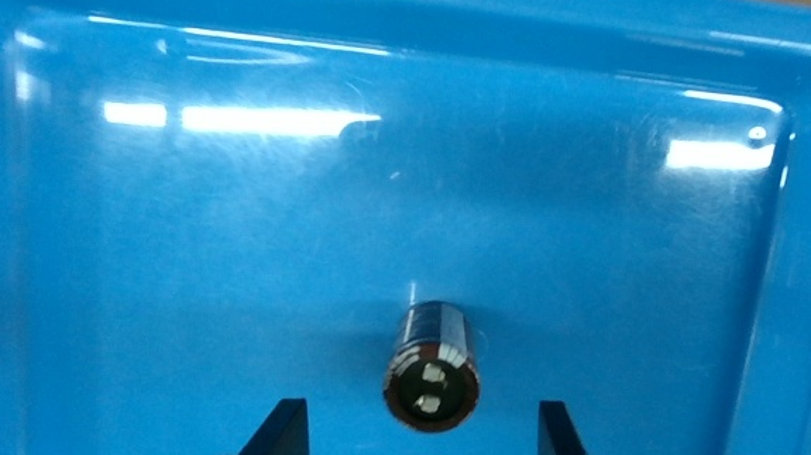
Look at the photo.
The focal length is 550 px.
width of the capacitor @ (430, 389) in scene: 3 cm
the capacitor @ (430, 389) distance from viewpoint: 17 cm
